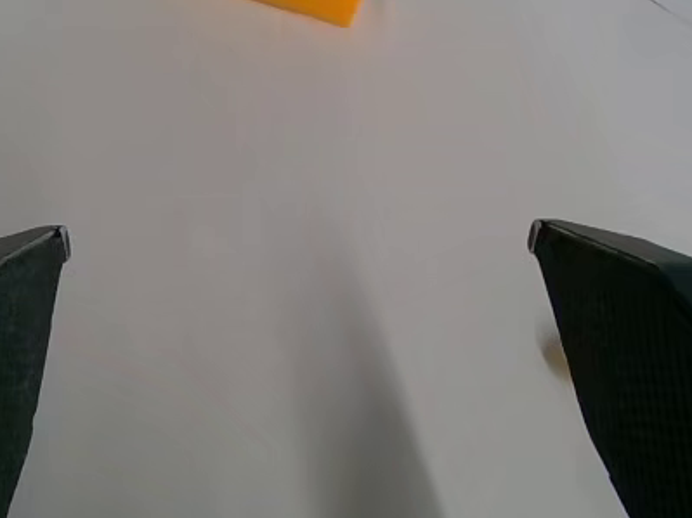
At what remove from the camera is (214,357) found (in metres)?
0.136

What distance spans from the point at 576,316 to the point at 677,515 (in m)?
0.028

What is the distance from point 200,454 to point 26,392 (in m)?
0.046

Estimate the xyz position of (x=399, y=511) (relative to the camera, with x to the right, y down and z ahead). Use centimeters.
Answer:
(0.9, 4.6, 12.9)

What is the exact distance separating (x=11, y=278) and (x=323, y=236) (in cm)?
9.5

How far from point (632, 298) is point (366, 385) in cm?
7.3

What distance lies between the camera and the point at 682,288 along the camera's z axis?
0.074 meters

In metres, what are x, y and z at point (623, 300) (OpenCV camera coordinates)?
(0.032, 0.005, 0.083)

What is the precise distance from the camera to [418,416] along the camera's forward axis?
0.143 metres

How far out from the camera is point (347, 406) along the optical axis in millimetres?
140

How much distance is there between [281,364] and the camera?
141mm

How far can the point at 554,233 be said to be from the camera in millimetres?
102

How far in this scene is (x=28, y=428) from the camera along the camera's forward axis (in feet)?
0.272

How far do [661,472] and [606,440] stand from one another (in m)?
0.011

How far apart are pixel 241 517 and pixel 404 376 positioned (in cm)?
4.6

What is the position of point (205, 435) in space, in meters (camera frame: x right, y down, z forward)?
(-0.026, 0.032, 0.125)

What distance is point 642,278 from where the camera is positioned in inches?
3.11

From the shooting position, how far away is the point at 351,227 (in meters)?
0.172
